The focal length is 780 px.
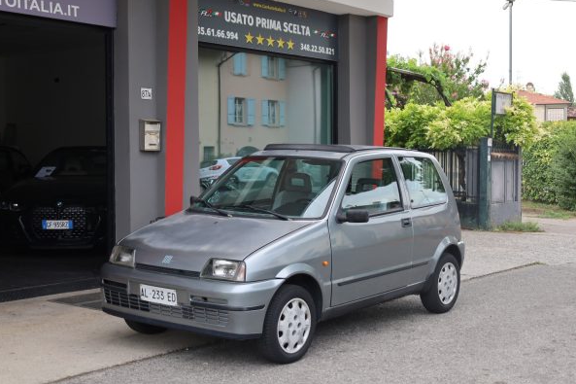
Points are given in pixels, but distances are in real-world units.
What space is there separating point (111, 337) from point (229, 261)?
5.35ft

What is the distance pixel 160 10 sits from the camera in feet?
30.8

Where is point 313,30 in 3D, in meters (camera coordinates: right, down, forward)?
(0.39, -2.51, 12.10)

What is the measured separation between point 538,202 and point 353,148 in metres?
18.4

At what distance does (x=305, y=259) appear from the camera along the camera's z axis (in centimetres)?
601

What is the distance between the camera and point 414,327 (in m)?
7.36

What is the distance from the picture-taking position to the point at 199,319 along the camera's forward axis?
5.72 m

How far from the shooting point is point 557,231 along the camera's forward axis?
17.1 metres

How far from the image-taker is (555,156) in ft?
74.2

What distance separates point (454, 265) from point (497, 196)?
9294mm

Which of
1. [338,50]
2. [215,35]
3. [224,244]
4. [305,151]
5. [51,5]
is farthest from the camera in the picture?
[338,50]

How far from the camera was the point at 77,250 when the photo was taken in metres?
11.9

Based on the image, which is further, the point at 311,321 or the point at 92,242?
the point at 92,242

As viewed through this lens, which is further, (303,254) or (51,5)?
(51,5)

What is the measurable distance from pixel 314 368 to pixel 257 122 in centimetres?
631

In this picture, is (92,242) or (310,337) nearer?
(310,337)

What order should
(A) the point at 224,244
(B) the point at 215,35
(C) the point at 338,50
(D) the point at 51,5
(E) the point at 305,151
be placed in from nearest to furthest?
(A) the point at 224,244
(E) the point at 305,151
(D) the point at 51,5
(B) the point at 215,35
(C) the point at 338,50

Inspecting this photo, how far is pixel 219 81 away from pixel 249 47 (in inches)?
27.1

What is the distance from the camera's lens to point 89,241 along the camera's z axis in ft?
35.0

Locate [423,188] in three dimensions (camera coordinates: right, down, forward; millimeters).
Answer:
(1341, -39, 7736)

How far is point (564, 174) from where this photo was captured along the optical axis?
22.2 metres

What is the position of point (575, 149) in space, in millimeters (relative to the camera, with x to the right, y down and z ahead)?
(8132, -1209, 22011)

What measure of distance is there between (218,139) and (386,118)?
315 inches
